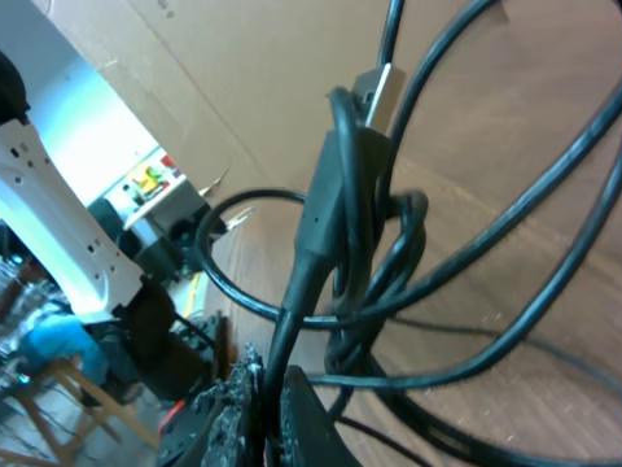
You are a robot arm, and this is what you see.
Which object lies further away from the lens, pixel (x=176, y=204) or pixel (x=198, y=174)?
pixel (x=176, y=204)
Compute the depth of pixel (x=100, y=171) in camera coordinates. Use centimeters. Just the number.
370.1
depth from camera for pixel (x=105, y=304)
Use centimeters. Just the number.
39.5
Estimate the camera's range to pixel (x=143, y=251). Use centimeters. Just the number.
373.1
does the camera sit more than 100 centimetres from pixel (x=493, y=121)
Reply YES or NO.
NO.
